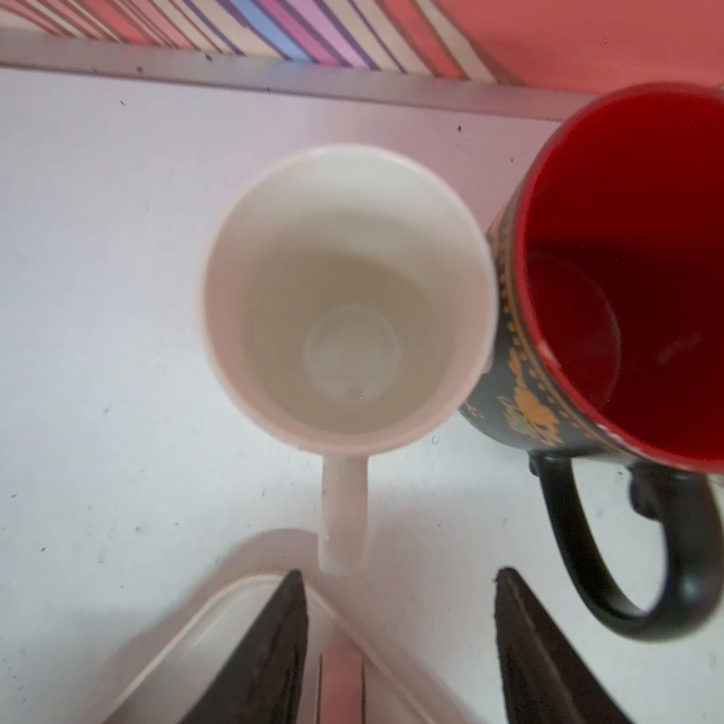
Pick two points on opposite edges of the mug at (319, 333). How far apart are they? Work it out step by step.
Actual size: about 7.5 cm
Opposite edges: (207, 262), (449, 415)
Size in the image = sqrt((449 - 207)^2 + (415 - 262)^2) = 286 px
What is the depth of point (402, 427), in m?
0.110
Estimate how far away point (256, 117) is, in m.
0.225
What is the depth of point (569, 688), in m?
0.061
